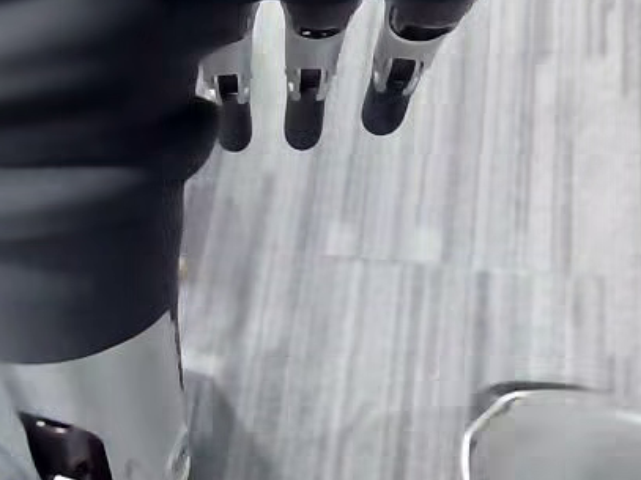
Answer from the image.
Prompt: Which of these is closer to the viewer: the surface at x=386, y=117 or the surface at x=454, y=41? Format: JSON
Response: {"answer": "surface at x=386, y=117"}

Prompt: Which of these is closer to the viewer: the surface at x=509, y=194 or the surface at x=495, y=2? Format: JSON
Response: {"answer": "surface at x=509, y=194"}

Prompt: How far into the scene is the surface at x=333, y=235, counting from the camera? Use cm. Format: JSON
Response: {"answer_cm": 63.4}

Prompt: What distance separates the surface at x=495, y=2 from the surface at x=386, y=117? Use cm. Format: JSON
Response: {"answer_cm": 63.5}

Prompt: Depth of the surface at x=388, y=304 from the viewer? Use cm. Format: JSON
Response: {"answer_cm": 58.7}

Prompt: The surface at x=509, y=194 is how far from the surface at x=348, y=337? Use cm. Format: JSON
Response: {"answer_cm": 25.2}

Prompt: camera to the surface at x=348, y=337 distance pls
Use cm. Format: JSON
Response: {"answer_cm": 58.5}

